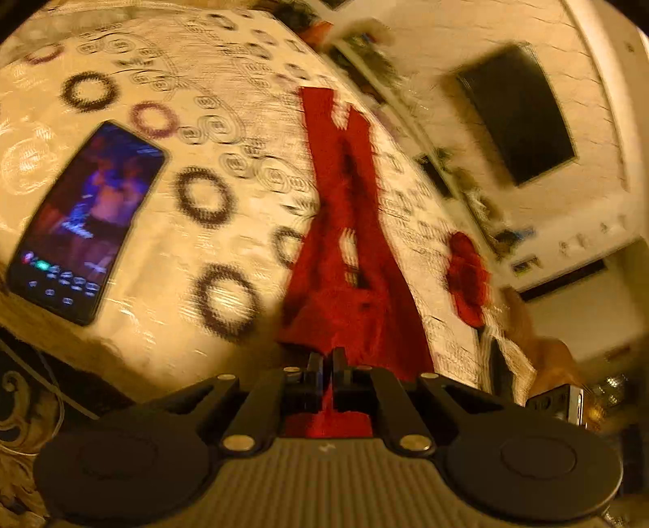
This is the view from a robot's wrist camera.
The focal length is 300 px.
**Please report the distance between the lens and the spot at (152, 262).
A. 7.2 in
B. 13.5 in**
A

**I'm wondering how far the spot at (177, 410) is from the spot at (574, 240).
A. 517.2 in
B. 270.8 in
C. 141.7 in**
C

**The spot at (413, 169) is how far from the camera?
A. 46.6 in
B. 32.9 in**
B

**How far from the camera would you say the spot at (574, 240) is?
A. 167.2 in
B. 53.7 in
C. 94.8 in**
C

